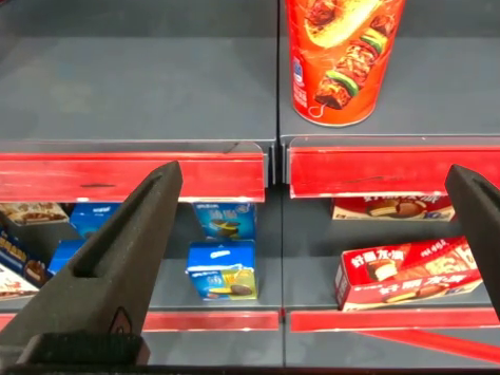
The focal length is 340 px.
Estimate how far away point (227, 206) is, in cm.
53.3
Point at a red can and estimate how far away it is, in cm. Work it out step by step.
Location: (341, 53)
Endpoints: (290, 60), (388, 60)
Apparent size = 388 - 290 = 98 px
Physical size: about 6.6 cm
Depth = focal length * physical size / apparent size = 340 * 6.6 / 98 = 22.9 cm
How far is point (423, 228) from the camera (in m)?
0.630
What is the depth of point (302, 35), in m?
0.210
